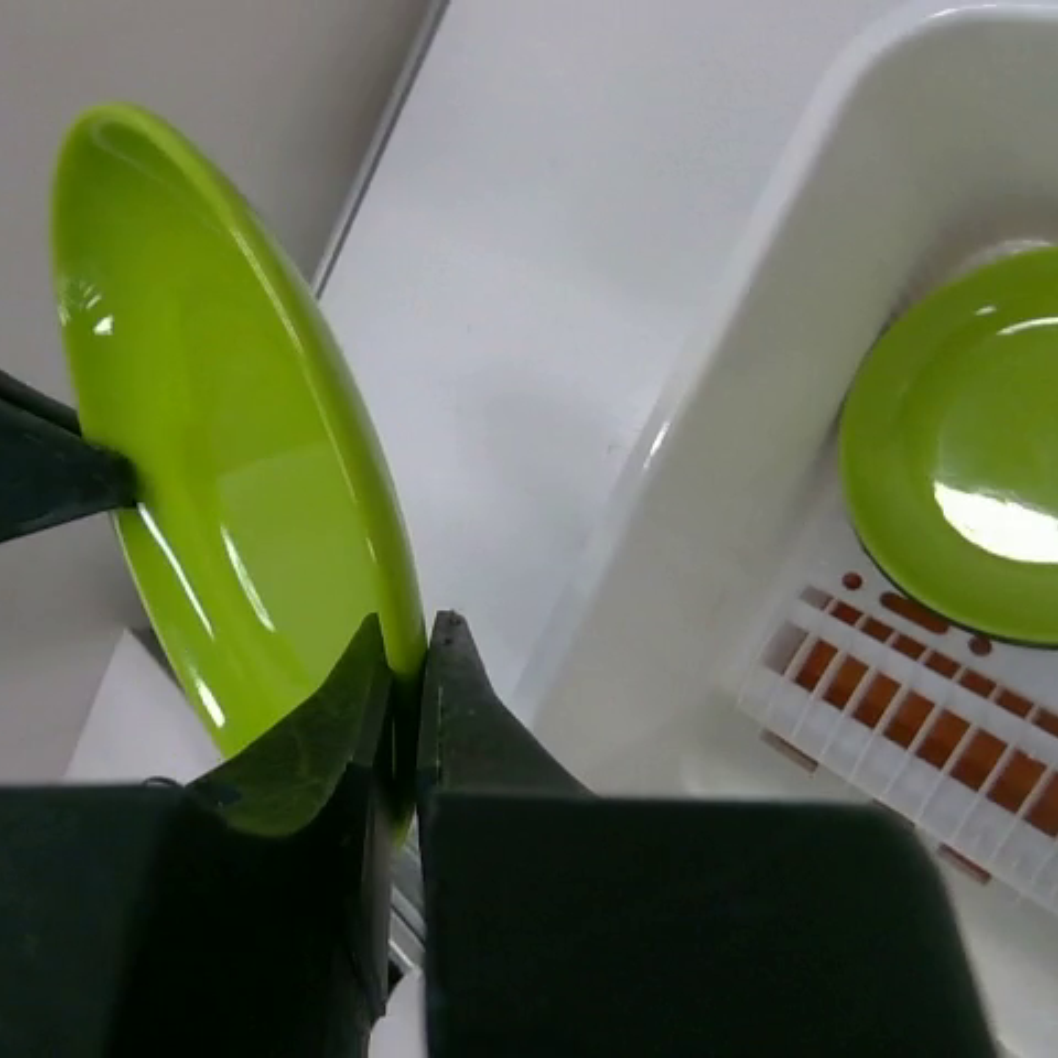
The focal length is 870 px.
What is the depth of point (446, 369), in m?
0.587
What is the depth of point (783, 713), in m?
0.404
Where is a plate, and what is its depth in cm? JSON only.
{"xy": [988, 435], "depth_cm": 34.1}
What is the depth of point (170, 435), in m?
0.216
